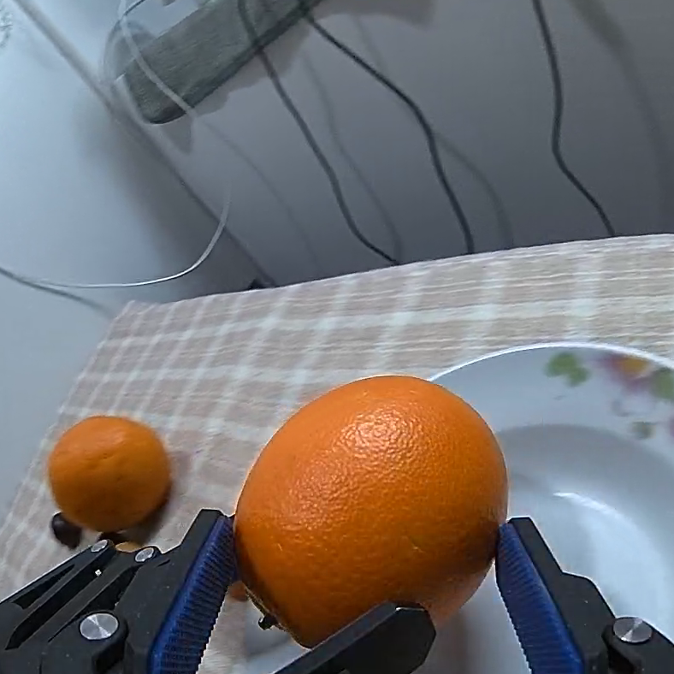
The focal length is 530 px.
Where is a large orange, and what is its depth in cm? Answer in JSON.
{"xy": [376, 497], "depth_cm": 10.7}
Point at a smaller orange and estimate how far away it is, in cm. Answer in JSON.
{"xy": [109, 465], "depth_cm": 25.4}
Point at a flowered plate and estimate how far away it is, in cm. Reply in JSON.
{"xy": [656, 489], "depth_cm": 14.3}
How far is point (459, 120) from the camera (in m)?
0.391
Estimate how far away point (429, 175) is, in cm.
45.5
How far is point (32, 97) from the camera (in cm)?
41.1
